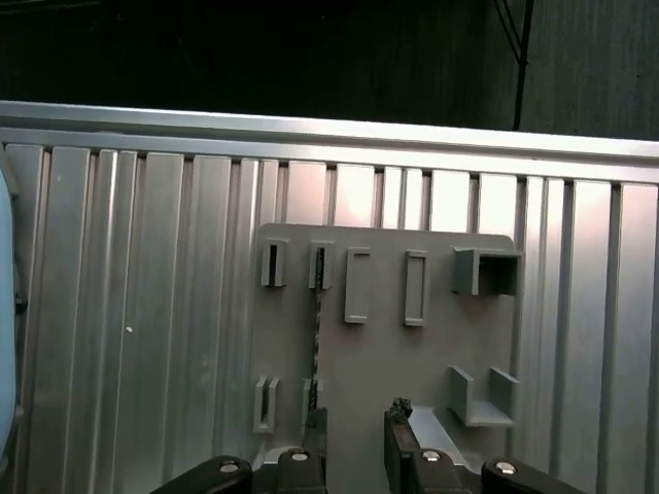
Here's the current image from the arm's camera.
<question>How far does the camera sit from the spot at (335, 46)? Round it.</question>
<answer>118 cm</answer>
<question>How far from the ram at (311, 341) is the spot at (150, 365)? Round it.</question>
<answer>13 cm</answer>
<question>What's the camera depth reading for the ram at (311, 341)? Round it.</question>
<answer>33 cm</answer>
